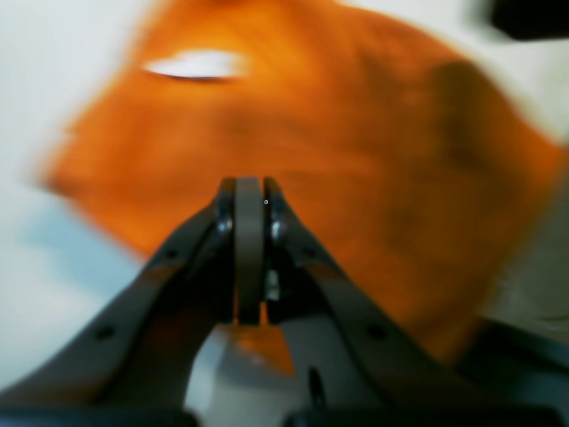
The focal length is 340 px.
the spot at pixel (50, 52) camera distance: 16.9 centimetres.
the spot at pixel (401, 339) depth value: 6.4 centimetres.
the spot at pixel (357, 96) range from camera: 18.2 centimetres.
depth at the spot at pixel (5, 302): 16.9 centimetres.
